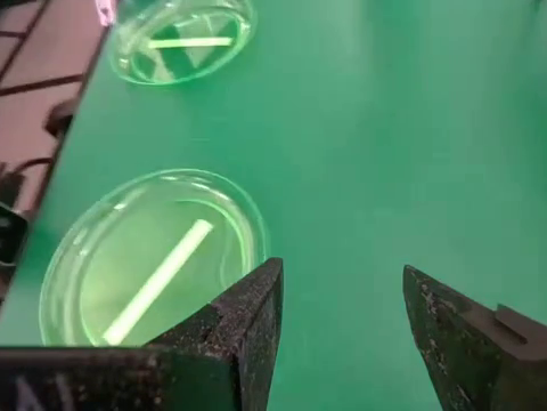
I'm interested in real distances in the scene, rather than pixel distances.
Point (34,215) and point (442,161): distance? ~12 in
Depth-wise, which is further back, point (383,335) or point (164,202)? I think point (164,202).
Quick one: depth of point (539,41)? Roughly 11 in.
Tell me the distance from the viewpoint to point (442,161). I'd estimate 10 in.
